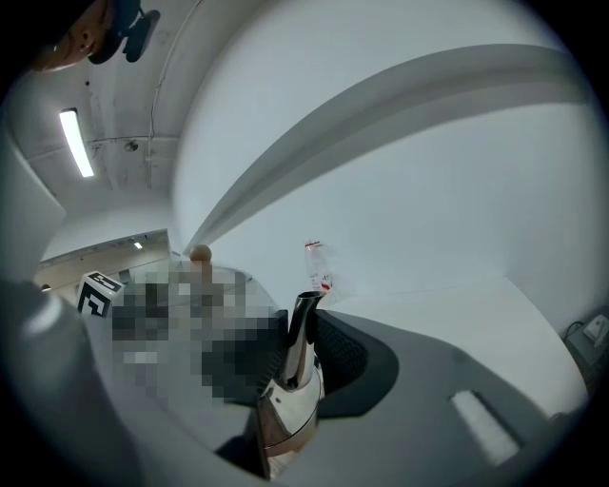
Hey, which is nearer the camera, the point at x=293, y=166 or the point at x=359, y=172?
the point at x=359, y=172
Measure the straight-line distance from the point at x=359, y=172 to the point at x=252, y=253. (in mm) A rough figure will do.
856 mm
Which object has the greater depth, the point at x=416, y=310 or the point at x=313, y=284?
the point at x=313, y=284
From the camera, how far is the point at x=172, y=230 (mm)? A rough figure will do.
2496 mm
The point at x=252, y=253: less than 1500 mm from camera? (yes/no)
yes
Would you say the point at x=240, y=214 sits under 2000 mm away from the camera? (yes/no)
yes
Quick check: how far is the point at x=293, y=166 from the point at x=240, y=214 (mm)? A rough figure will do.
574 mm
